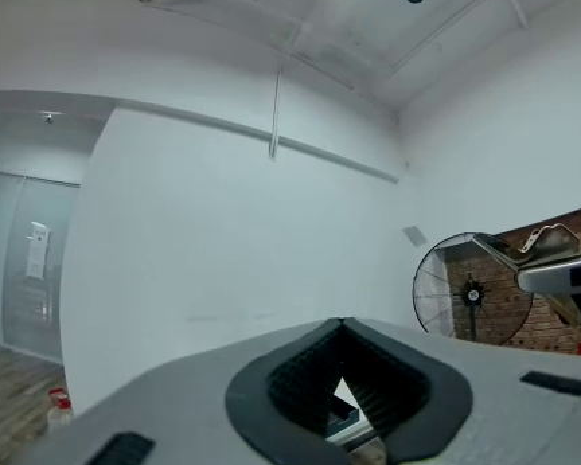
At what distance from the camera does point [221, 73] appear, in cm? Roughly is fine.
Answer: 118
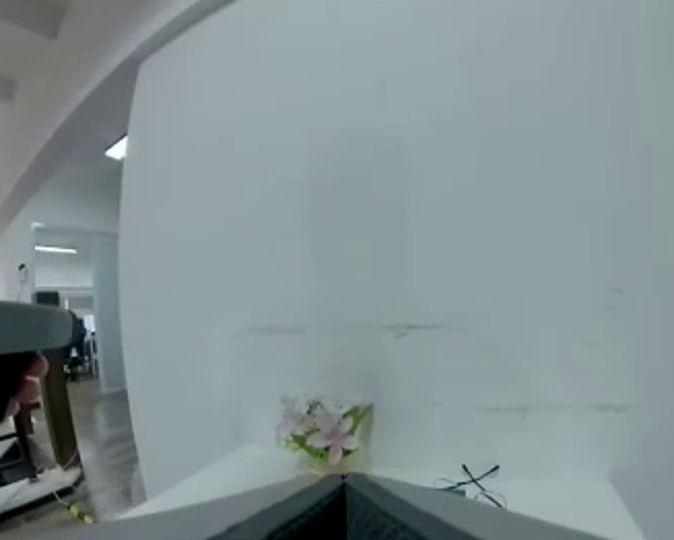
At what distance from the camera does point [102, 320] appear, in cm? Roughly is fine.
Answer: 377
